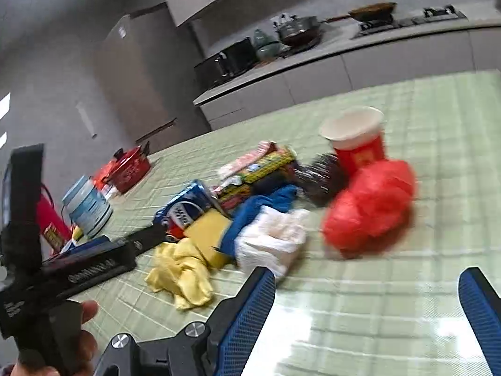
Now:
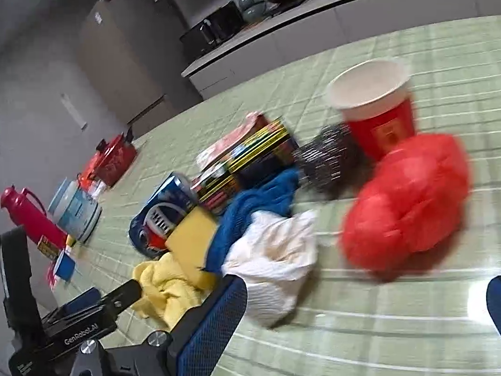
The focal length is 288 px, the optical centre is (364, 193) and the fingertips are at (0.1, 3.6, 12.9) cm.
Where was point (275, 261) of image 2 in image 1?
[276, 239]
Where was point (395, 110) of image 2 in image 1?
[370, 144]
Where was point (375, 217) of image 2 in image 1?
[346, 212]
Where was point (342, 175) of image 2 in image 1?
[329, 190]
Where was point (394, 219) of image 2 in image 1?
[358, 214]
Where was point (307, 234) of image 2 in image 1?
[300, 224]
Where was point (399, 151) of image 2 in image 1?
[367, 170]
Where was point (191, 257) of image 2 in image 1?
[206, 242]
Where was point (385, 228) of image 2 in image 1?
[352, 221]
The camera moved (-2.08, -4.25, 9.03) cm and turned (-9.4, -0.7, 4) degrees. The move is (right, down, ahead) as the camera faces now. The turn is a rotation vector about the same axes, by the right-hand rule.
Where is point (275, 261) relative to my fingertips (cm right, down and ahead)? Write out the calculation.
Same point in image 1: (276, 239)
Lens distortion: small
Corrected for the turn = (276, 239) rotated by (9.4, 0.7, -4) degrees = (283, 197)
Parallax in y = 197 - 261 = -64 px
Pixels from centre = 197 - 193 = 4 px
Depth = (focal length × move down - pixels from centre × move ahead) / parallax = (288 × (-4.25) - 4 × 9.03) / (-64) = (-1224 - 36.12) / (-64) = -1260.12 / (-64) = 19.7 cm
Right of the camera ≈ -6.4 cm
Down from the camera ≈ 5.0 cm
From the fingertips = (right, down, depth) - fingertips = (-6.4, 5.0, 19.7) - (0.1, 3.6, 12.9) = (-6.5, 1.4, 6.8) cm
Between the fingers? no
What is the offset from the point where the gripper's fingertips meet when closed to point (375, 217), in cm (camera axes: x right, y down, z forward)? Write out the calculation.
Same point in image 1: (346, 212)
Lens distortion: small
Corrected for the turn = (346, 212) rotated by (9.4, 0.7, -4) degrees = (349, 166)
Parallax in y = 166 - 217 = -51 px
Pixels from centre = 166 - 193 = -27 px
Depth = (focal length × move down - pixels from centre × move ahead) / parallax = (288 × (-4.25) - (-27) × 9.03) / (-51) = (-1224 - (-243.81)) / (-51) = -980.19 / (-51) = 19.2 cm
Right of the camera = (x - centre x) × depth / focal length = (375 - 364) × 19.2 / 288 = 0.7 cm
Down from the camera = (y - centre y) × depth / focal length = (217 - 193) × 19.2 / 288 = 1.6 cm
From the fingertips = (right, down, depth) - fingertips = (0.7, 1.6, 19.2) - (0.1, 3.6, 12.9) = (0.6, -2.0, 6.3) cm
Between the fingers? no
